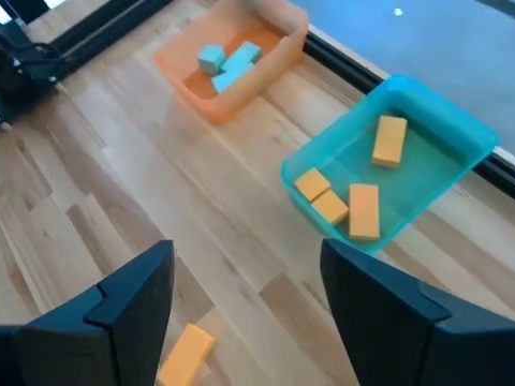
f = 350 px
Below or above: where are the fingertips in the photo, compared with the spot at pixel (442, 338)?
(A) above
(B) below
A
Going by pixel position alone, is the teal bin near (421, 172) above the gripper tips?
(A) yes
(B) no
A
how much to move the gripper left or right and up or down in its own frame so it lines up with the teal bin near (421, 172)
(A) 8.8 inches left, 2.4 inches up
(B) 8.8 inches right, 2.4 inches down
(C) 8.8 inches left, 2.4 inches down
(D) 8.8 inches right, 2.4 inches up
B
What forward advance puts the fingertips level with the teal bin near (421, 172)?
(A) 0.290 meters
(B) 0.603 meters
A
